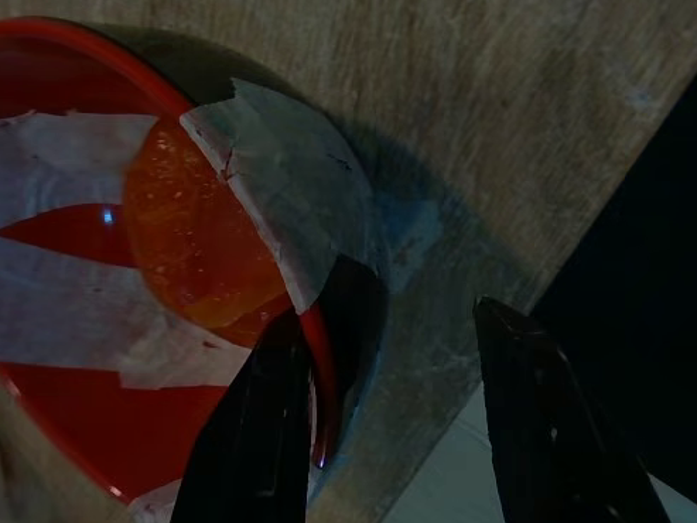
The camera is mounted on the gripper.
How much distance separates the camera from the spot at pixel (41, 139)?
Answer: 14.5cm
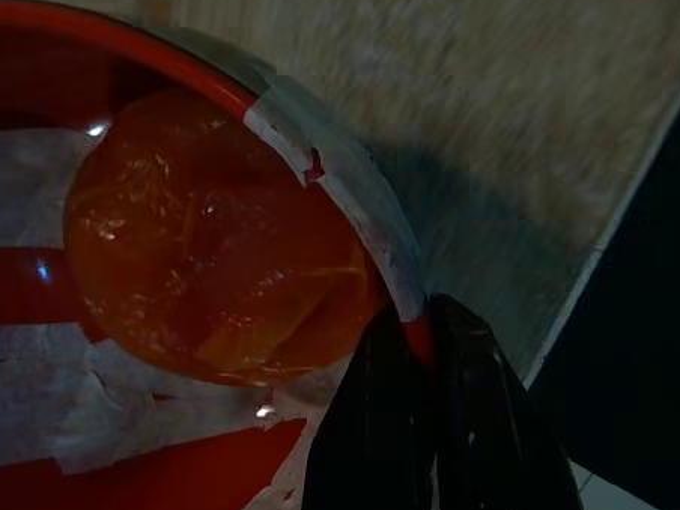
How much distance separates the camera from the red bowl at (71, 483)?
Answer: 15.3cm
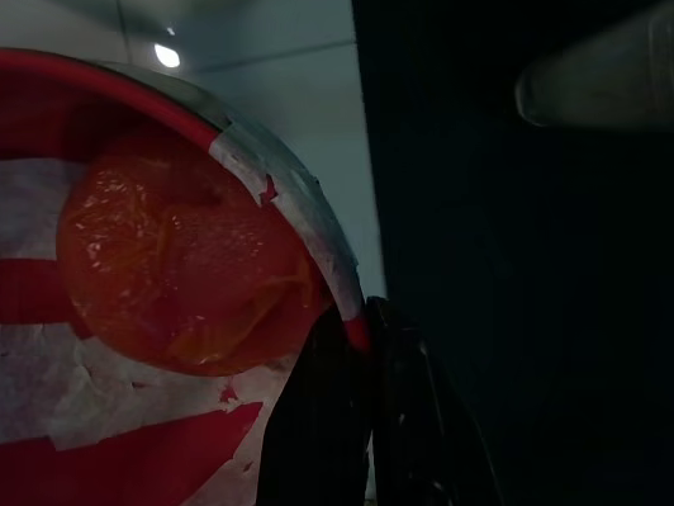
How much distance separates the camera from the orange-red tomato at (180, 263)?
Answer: 13.7cm
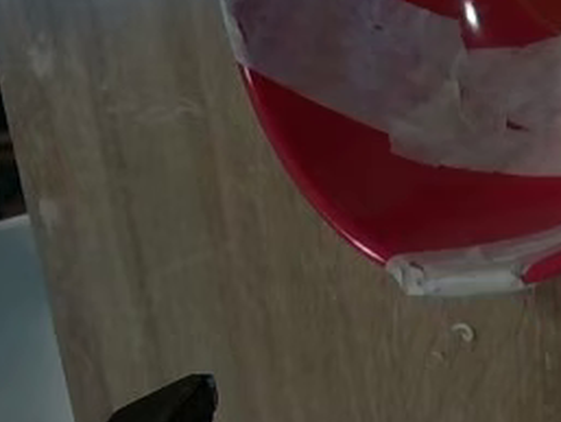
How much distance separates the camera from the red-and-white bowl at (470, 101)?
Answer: 18.6cm
